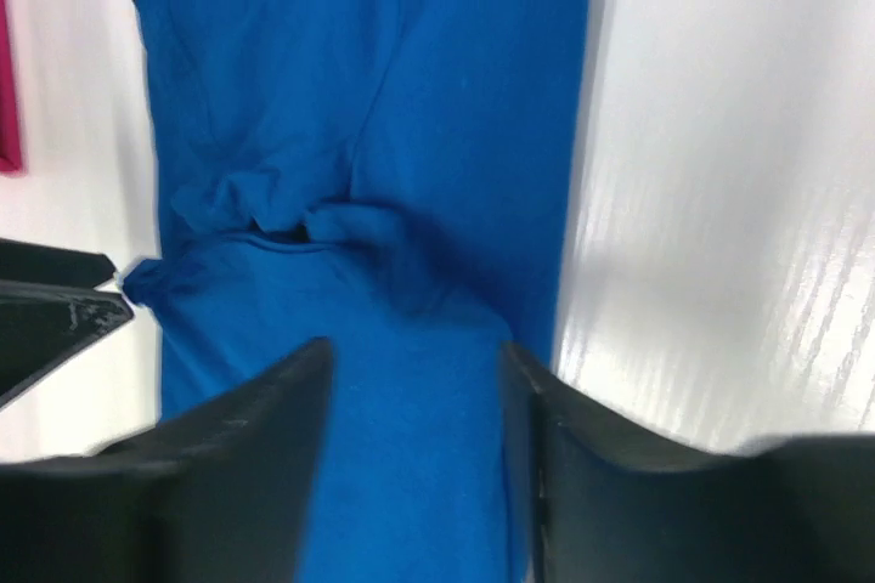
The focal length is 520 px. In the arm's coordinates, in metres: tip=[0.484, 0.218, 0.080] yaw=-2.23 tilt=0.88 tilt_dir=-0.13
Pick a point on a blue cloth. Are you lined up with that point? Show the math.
Blue cloth: at (365, 120)
Where the gripper would land if lowered straight down: (492, 320)
Gap right in the image ≈ -0.052 m
Gap up in the image ≈ 0.075 m
Image right, in the arm's axes = (cos(yaw), sin(yaw)) = (cos(-2.23), sin(-2.23)) = (-0.612, -0.790)
Image up, in the arm's axes = (-sin(yaw), cos(yaw)) = (0.790, -0.612)
Move = gap right * image right + gap up * image up = -0.052 * (-0.612, -0.790) + 0.075 * (0.790, -0.612) = (0.091, -0.005) m
Target = tip + move = (0.484, 0.218) + (0.091, -0.005) = (0.575, 0.213) m
Length of the move = sqrt(0.091^2 + (-0.005)^2) = 0.091 m
Lined up (within 0.02 m)? 0.091 >= 0.02, so no
